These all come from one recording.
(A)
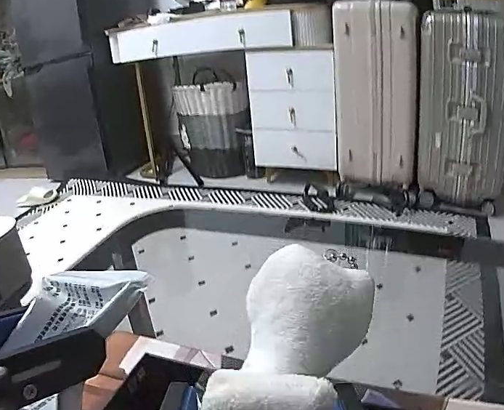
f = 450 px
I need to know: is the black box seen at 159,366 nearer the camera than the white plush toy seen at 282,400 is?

nope

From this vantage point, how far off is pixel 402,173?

Approximately 1.61 meters.

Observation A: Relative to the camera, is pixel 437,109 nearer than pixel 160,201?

yep

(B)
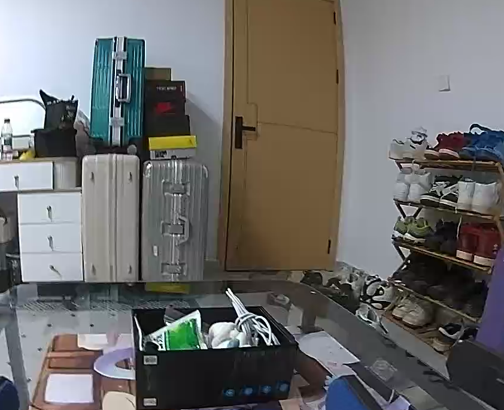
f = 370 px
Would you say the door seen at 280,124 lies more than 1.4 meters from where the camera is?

yep

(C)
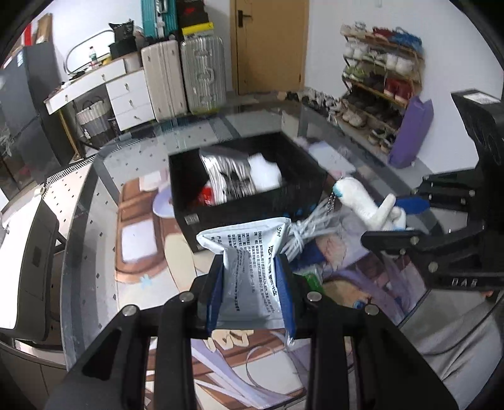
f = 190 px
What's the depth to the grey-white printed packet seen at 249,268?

Maybe 0.12 meters.

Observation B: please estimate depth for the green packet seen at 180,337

Roughly 0.38 meters.

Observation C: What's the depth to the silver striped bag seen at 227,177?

That's 0.23 meters.

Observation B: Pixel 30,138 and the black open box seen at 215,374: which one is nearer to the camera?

The closer one is the black open box seen at 215,374.

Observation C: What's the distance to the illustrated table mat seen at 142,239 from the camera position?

0.24 meters, roughly.

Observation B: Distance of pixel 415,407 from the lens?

Roughly 0.38 meters from the viewpoint.

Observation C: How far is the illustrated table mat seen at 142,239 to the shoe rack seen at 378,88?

approx 1.64 meters

